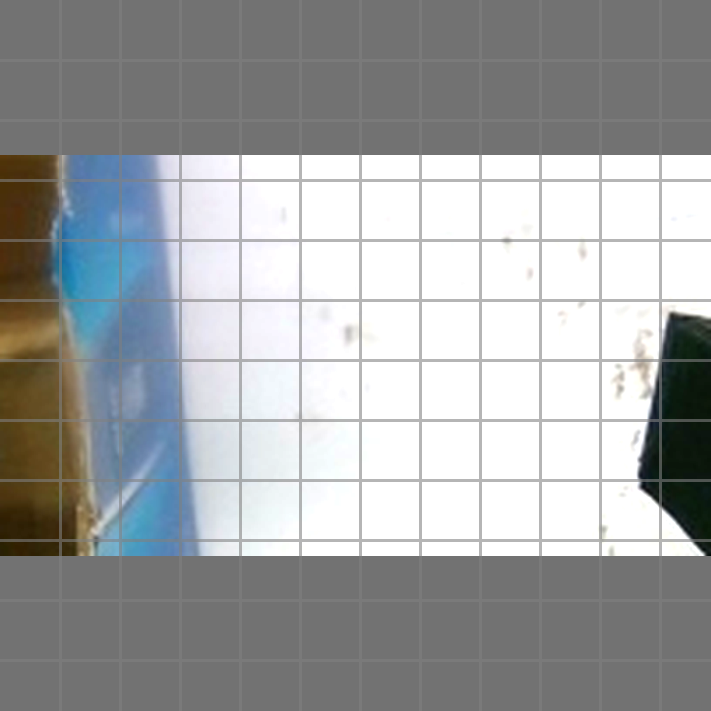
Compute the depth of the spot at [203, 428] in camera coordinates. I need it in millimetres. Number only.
333
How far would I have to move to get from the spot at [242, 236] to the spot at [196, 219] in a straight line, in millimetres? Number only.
21
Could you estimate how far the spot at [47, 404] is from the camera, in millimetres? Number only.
317
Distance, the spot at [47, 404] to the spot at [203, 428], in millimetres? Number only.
70
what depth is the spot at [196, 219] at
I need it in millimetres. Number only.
313
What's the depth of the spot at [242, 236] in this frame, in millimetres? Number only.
316
